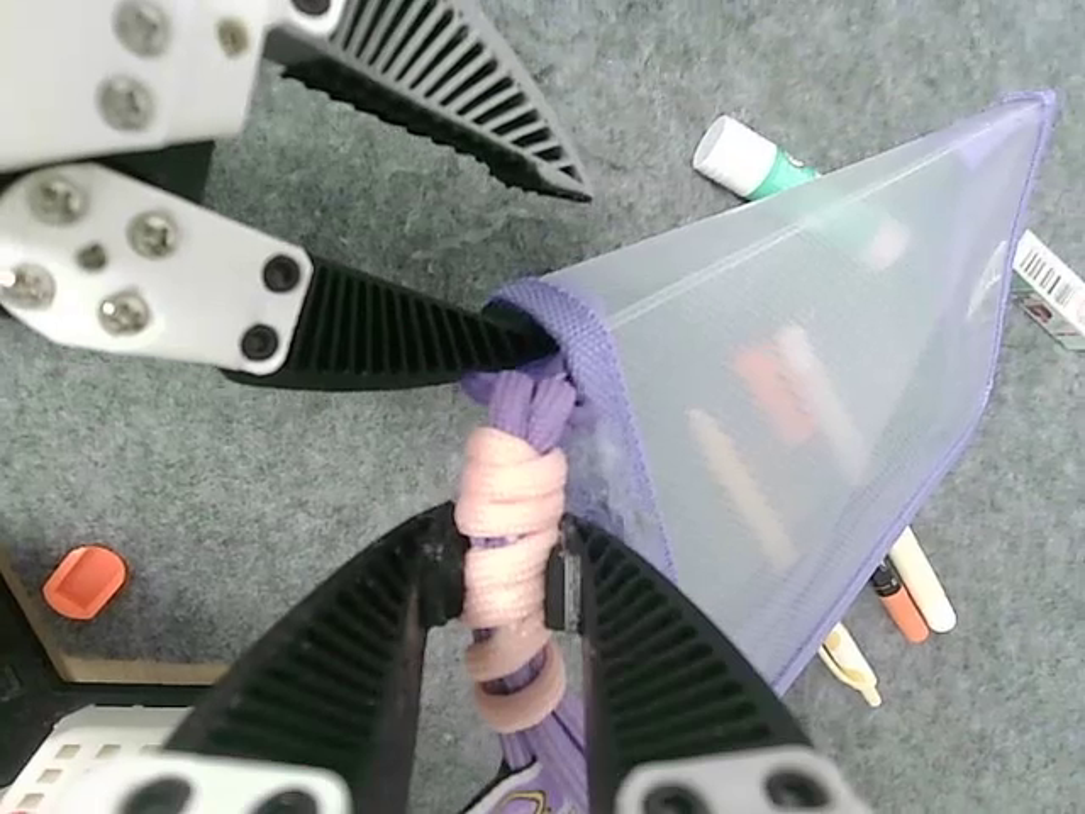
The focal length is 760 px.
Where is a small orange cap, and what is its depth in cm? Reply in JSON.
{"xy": [83, 582], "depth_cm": 23.3}
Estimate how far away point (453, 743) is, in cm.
26.7
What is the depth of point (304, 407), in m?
0.248
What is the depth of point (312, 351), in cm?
12.4
